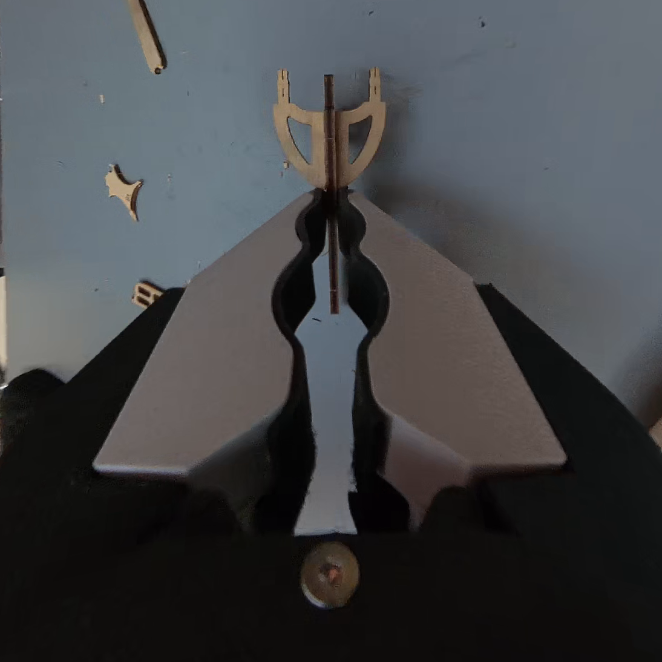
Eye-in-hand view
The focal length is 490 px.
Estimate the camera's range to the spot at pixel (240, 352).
About 8.3 centimetres.
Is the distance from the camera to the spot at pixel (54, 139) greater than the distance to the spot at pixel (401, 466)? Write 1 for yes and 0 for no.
1
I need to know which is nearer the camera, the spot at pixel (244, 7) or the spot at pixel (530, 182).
The spot at pixel (530, 182).
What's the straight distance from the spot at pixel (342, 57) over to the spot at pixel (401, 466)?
About 12.4 centimetres.
